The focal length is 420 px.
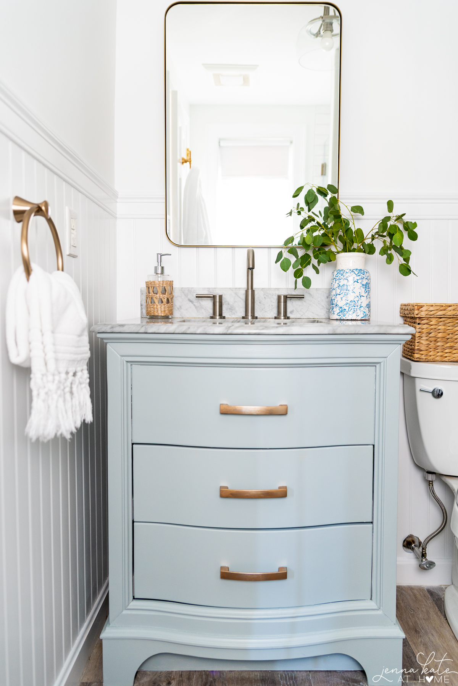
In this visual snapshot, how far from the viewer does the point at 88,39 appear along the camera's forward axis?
118cm

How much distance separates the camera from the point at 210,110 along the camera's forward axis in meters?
1.47

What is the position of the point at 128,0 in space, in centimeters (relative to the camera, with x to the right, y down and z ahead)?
(-35, -118, 146)

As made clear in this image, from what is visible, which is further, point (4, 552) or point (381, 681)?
point (381, 681)

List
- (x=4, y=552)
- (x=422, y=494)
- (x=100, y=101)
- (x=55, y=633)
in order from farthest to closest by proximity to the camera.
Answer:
(x=422, y=494), (x=100, y=101), (x=55, y=633), (x=4, y=552)

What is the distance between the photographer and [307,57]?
146 centimetres

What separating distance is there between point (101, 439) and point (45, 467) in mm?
441

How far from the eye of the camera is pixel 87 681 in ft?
3.61

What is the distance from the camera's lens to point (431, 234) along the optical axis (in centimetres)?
152

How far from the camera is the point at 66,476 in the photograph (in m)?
1.05

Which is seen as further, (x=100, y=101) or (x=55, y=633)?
(x=100, y=101)

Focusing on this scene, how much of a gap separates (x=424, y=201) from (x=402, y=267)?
0.34 m

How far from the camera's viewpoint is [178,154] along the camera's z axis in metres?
1.48

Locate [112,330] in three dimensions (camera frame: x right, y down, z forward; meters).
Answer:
(-0.28, -0.03, 1.02)

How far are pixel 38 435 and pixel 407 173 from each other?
146 centimetres

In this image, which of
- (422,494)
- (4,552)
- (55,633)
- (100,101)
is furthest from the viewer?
(422,494)

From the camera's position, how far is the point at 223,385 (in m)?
1.03

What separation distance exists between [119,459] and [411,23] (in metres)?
1.72

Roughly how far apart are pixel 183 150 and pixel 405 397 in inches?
45.4

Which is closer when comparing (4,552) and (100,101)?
(4,552)

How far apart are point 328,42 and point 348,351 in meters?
1.13

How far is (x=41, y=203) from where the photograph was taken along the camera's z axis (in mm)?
772

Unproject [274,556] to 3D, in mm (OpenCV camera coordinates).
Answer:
(114, 530, 1047)
